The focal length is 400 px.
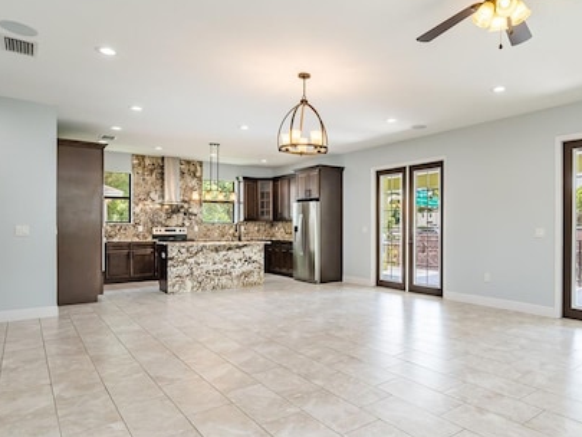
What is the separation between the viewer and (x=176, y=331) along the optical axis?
4988 millimetres

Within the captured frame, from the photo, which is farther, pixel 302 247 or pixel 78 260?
pixel 302 247

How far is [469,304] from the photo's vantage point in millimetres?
6011

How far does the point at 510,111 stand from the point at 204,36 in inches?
163

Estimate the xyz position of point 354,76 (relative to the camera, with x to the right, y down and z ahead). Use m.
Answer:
(0.70, -1.51, 4.30)

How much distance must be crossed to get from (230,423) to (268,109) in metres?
4.21

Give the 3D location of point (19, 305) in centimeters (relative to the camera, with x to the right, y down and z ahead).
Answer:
(-338, 112, 579)

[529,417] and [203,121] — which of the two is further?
[203,121]

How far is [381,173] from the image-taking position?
8122mm

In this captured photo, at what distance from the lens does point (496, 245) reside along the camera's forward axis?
18.8 feet

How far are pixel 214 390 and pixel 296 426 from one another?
2.91ft

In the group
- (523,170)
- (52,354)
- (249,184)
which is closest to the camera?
(52,354)

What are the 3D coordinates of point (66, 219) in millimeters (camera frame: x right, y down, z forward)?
(-3269, 26, 6722)

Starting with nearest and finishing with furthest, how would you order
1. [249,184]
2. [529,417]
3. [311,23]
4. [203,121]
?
[529,417], [311,23], [203,121], [249,184]

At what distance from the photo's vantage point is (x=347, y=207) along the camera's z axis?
8943 millimetres

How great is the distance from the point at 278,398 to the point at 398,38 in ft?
9.94

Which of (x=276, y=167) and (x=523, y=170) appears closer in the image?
(x=523, y=170)

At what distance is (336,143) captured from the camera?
7.84m

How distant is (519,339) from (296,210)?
6135 millimetres

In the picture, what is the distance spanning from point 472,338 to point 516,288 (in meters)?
1.88

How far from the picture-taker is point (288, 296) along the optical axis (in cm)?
713

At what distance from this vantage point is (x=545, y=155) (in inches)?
201

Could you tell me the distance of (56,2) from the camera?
3.28 metres
